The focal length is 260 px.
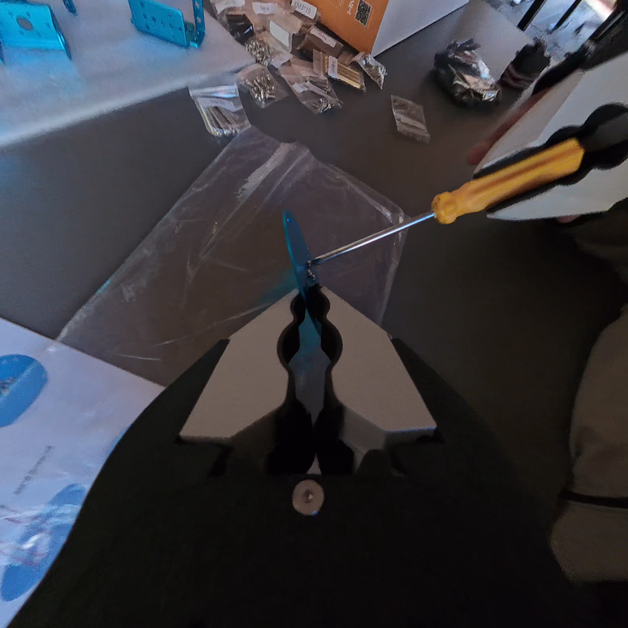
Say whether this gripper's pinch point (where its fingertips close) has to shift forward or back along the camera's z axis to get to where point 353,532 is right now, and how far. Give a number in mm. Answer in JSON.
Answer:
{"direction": "back", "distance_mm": 107}

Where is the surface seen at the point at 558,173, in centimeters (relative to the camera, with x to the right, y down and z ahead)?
(12.0, -6.9, 12.9)

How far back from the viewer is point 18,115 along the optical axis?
0.181 metres

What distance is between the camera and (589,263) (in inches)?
11.15

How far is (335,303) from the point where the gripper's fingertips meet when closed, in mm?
38

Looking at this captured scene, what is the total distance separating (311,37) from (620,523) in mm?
487

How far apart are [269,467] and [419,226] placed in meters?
0.227

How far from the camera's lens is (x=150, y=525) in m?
0.046

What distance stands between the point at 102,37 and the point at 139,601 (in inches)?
14.26

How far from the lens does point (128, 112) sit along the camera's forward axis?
0.679 feet

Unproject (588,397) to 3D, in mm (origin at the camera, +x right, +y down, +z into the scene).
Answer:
(218, 66, 209)

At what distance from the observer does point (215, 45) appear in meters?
0.251

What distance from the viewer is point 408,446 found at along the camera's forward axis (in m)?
0.063

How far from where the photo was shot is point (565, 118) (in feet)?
0.411

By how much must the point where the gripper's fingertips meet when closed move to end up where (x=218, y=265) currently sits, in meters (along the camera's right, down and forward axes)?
(-0.067, -0.019, 0.031)

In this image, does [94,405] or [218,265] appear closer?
[94,405]

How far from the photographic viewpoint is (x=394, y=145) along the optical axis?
0.272 m

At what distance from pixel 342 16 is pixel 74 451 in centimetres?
45.8

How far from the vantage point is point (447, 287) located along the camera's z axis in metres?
0.226

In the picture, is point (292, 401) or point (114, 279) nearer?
point (292, 401)

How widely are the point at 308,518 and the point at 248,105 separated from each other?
0.998 feet

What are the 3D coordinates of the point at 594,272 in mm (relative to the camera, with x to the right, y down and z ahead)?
(298, -44, 280)

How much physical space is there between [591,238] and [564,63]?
0.192 metres

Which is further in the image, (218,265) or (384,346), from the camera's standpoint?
(218,265)

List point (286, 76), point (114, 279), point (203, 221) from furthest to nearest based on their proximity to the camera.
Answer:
point (286, 76) > point (203, 221) > point (114, 279)

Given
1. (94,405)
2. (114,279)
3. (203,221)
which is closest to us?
(94,405)

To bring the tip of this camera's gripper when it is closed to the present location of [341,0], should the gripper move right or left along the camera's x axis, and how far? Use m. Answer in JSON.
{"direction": "right", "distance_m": 0.029}
